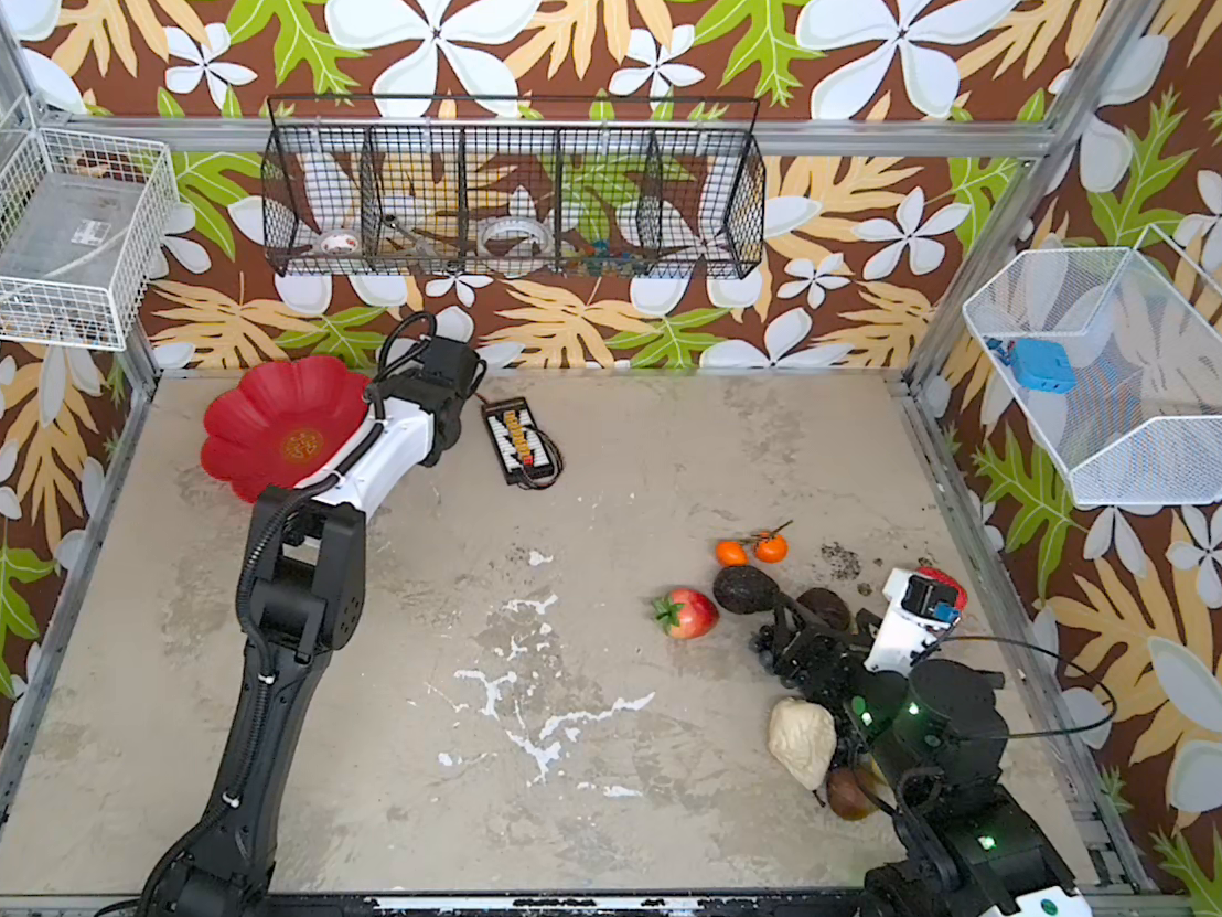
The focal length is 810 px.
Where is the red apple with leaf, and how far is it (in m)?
(684, 614), 0.930 m
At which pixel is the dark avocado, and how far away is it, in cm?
(743, 589), 94.3 cm
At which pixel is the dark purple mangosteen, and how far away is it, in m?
(824, 603), 0.932 m
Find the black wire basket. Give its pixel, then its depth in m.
(586, 189), 0.993 m
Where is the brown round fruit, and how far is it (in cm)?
(850, 798), 80.4 cm
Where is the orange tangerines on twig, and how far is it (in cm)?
(770, 546), 101.2 cm
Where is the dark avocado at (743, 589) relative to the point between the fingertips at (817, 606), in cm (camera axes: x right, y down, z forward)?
-2.7, 0.8, 14.6
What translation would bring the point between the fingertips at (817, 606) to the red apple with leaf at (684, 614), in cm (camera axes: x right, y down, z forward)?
-10.0, 3.4, 13.2
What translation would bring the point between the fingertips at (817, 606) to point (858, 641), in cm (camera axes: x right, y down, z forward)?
-0.2, 1.3, -9.3
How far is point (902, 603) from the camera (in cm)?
68.7
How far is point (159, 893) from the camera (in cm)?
66.1
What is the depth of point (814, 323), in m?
1.200
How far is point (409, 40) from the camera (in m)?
0.874
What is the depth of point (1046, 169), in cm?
97.3
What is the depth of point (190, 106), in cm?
92.8
